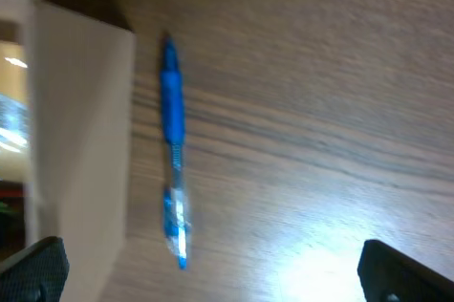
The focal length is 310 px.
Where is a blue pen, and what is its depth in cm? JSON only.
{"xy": [177, 222], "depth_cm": 20.1}
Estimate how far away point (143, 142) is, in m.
0.19
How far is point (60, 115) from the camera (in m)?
0.10
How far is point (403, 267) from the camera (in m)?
0.07
